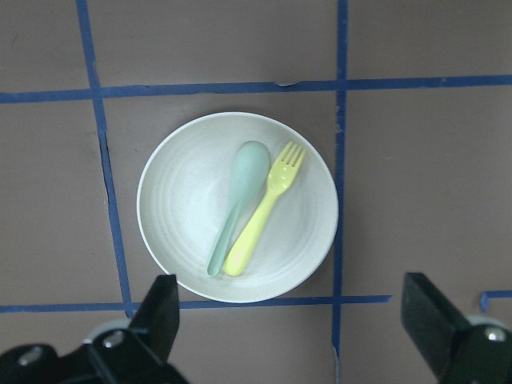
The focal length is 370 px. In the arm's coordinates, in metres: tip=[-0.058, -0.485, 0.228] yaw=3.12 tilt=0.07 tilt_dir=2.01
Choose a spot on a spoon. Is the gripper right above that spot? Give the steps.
Spoon: at (251, 162)
Where the gripper would land: (271, 170)
Gap right in the image ≈ -0.020 m
Gap up in the image ≈ 0.009 m
Image right, in the arm's axes = (cos(yaw), sin(yaw)) = (cos(3.12), sin(3.12)) = (-1.000, 0.022)
Image up, in the arm's axes = (-sin(yaw), cos(yaw)) = (-0.022, -1.000)
Move = gap right × image right + gap up × image up = -0.020 × (-1.000, 0.022) + 0.009 × (-0.022, -1.000) = (0.020, -0.009) m
Target = tip + move = (-0.058, -0.485) + (0.020, -0.009) = (-0.038, -0.494) m
Distance to move = √(0.020² + (-0.009)²) = 0.022 m
Lined up (within 0.02 m)? 0.022 ≥ 0.02, so no
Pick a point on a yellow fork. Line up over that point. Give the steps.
Yellow fork: at (286, 164)
Where the gripper would land: (271, 170)
Gap right in the image ≈ 0.015 m
Gap up in the image ≈ 0.005 m
Image right, in the arm's axes = (cos(yaw), sin(yaw)) = (cos(3.12), sin(3.12)) = (-1.000, 0.022)
Image up, in the arm's axes = (-sin(yaw), cos(yaw)) = (-0.022, -1.000)
Move = gap right × image right + gap up × image up = 0.015 × (-1.000, 0.022) + 0.005 × (-0.022, -1.000) = (-0.015, -0.005) m
Target = tip + move = (-0.058, -0.485) + (-0.015, -0.005) = (-0.073, -0.490) m
Distance to move = √((-0.015)² + (-0.005)²) = 0.016 m
Already lined up (within 0.02 m)? 0.016 < 0.02, so yes
